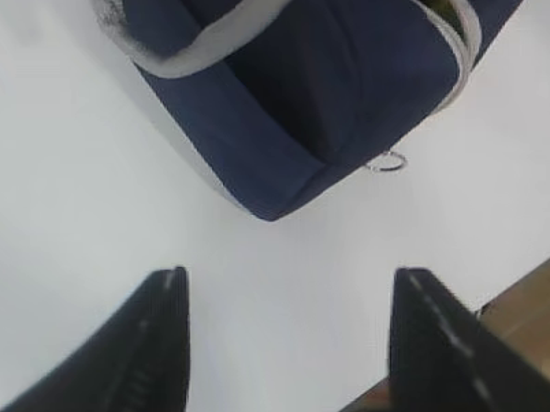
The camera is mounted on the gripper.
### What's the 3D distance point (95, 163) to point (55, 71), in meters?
approximately 0.070m

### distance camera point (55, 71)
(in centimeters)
approximately 45.0cm

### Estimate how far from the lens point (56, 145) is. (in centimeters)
approximately 43.7cm

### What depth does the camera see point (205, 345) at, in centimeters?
approximately 42.5cm

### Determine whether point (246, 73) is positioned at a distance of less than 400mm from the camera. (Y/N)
Y

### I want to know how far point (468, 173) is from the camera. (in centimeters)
approximately 48.7cm

